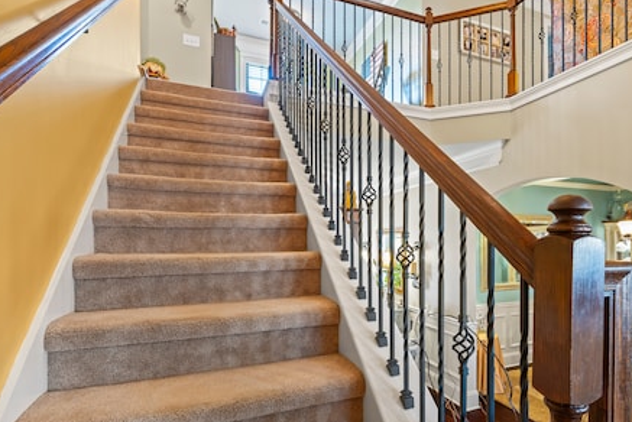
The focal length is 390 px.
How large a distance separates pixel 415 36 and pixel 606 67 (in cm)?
299

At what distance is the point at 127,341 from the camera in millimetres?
1293

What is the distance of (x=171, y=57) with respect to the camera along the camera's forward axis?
16.3ft

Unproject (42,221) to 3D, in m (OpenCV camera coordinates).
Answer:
(-0.84, 0.04, 1.37)

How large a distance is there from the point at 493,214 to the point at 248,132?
2396mm

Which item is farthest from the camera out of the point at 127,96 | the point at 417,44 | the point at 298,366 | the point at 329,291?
the point at 417,44

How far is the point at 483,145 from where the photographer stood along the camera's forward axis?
3614 millimetres

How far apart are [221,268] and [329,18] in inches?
238

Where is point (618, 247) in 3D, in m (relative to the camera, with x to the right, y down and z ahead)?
(4.86, 0.59, 5.57)

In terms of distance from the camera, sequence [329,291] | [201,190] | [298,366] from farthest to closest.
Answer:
[201,190] → [329,291] → [298,366]

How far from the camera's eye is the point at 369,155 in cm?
152

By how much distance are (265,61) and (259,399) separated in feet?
24.9

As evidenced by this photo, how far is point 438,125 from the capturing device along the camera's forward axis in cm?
356

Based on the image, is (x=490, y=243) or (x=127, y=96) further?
(x=127, y=96)

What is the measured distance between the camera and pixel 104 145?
213cm

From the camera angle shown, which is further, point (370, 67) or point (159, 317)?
point (370, 67)

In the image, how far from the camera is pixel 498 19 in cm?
502

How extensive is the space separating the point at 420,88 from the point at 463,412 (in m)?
4.62

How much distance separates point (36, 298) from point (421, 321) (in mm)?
1168

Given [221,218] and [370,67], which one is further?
[370,67]

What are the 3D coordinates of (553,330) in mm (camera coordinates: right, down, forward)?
(365, 184, 541)

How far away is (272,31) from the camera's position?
3.52 meters

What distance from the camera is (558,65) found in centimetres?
491
